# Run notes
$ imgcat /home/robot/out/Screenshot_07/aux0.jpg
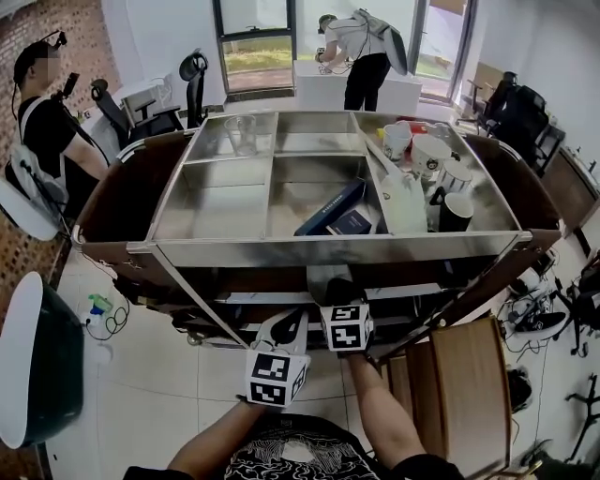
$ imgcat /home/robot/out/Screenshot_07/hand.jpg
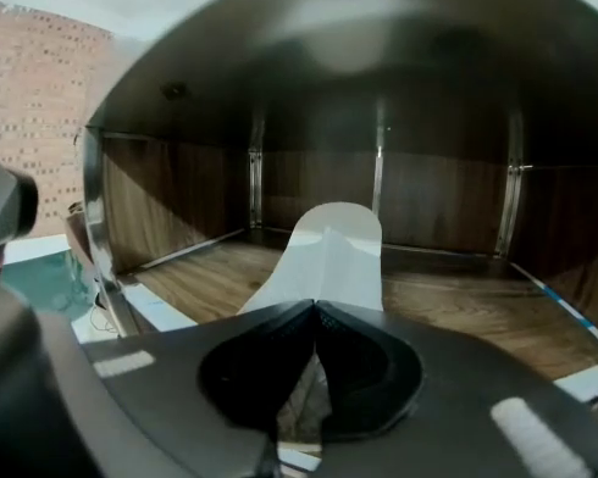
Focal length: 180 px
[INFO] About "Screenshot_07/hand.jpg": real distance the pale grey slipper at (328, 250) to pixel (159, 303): 0.228 meters
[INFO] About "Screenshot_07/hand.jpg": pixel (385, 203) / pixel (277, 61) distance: 0.397 meters
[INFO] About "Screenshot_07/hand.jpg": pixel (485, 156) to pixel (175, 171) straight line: 0.654 meters
